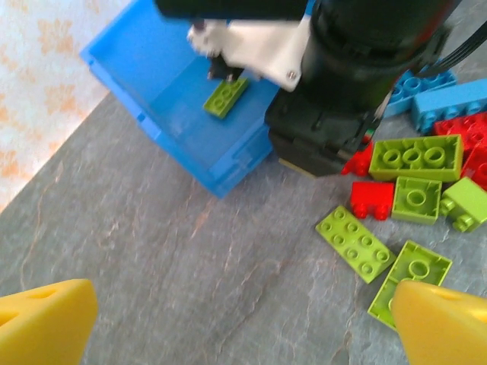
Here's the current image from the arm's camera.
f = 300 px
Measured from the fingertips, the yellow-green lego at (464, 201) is 206 millimetres away.
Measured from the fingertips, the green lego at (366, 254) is 189 millimetres away.
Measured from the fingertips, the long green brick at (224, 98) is 312 millimetres away.
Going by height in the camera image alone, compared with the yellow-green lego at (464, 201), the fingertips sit lower.
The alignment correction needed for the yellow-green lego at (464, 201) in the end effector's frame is 162 millimetres to the right and 34 millimetres down.
